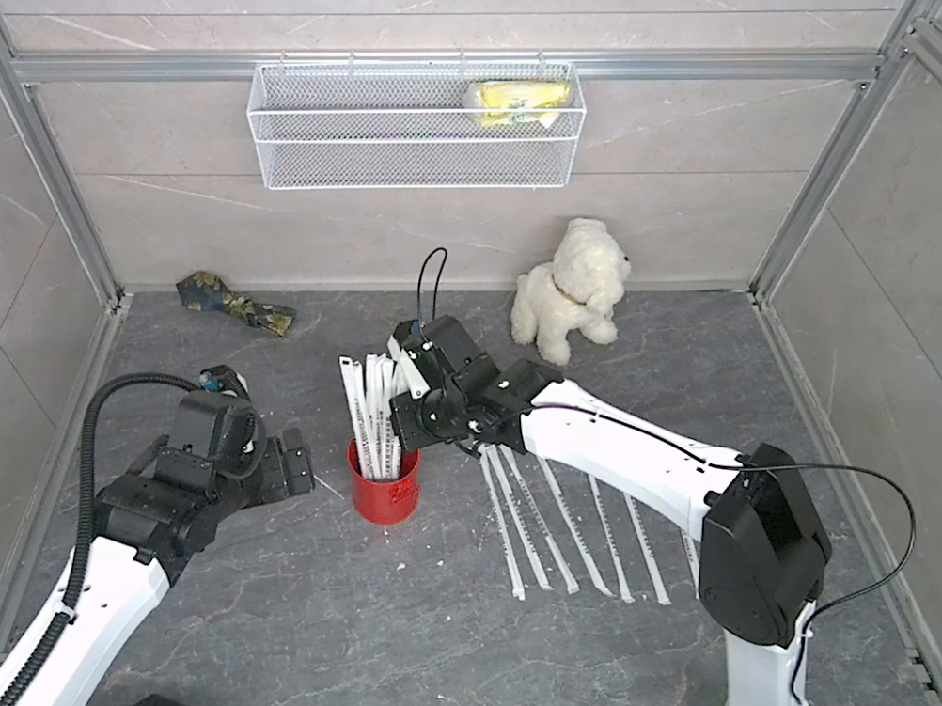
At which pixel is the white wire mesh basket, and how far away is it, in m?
(463, 117), 0.918 m
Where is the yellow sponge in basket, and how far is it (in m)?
(501, 106), 0.867 m
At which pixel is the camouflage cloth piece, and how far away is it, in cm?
(205, 290), 117.9 cm
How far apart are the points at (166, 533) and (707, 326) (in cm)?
99.2
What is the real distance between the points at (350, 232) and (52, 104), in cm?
48.3
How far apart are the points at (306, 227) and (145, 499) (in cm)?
72.9
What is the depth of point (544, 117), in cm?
90.2
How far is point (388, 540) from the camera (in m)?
0.931
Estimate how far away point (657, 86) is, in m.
0.979
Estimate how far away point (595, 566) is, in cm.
90.3
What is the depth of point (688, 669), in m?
0.829
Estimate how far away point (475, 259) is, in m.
1.215
